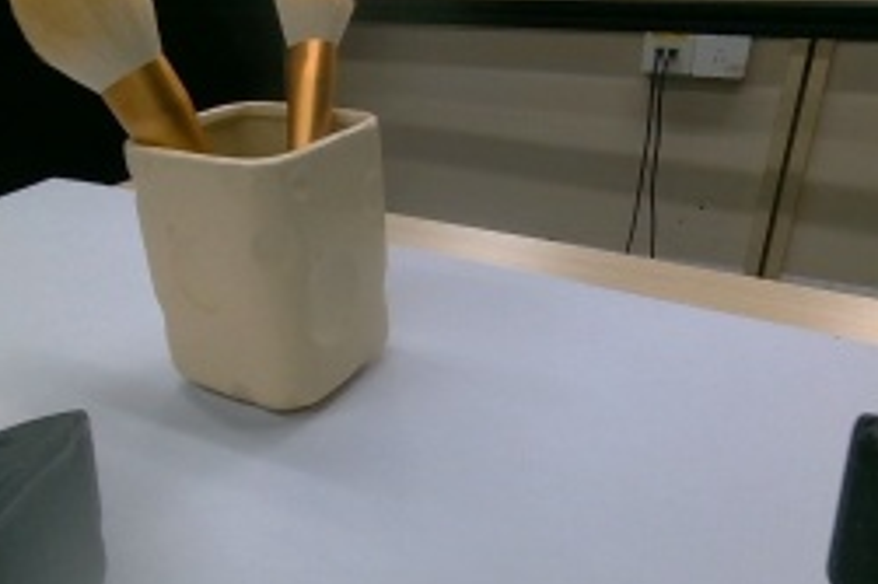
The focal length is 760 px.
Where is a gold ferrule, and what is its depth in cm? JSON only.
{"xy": [145, 99], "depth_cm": 27.8}
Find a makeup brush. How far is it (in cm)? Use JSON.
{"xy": [82, 8], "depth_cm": 25.6}
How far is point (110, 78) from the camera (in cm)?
27.3
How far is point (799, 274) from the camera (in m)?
1.395
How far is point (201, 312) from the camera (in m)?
0.306
